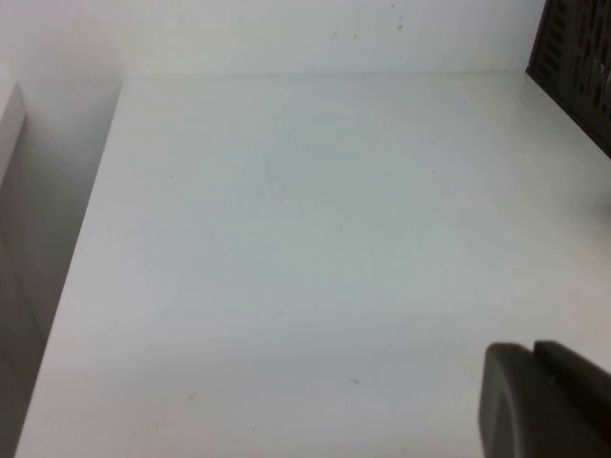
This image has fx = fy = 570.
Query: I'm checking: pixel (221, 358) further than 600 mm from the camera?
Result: no
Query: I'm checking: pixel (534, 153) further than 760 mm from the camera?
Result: no
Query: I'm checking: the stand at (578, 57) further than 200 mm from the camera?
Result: yes
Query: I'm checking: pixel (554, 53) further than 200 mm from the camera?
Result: yes
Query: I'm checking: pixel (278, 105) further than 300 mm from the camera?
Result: yes
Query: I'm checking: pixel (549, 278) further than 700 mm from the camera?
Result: no
